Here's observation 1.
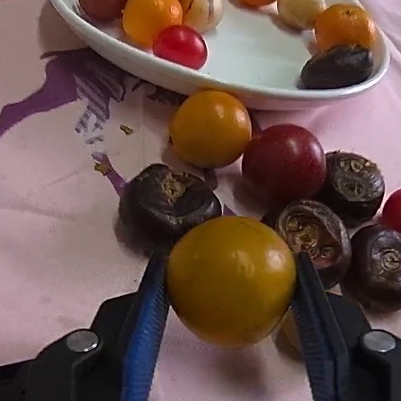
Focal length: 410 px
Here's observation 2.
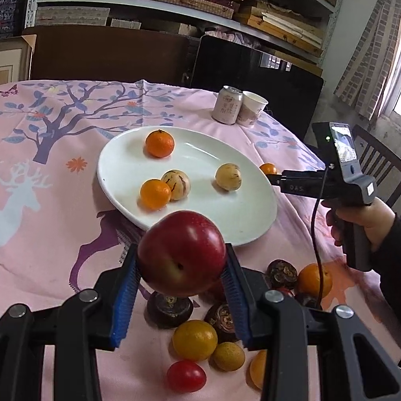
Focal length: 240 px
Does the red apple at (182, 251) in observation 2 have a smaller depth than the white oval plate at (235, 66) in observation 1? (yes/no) Yes
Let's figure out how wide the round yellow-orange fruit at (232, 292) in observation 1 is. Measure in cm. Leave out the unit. 3.6
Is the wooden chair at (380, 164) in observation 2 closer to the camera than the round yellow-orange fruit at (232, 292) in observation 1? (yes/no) No
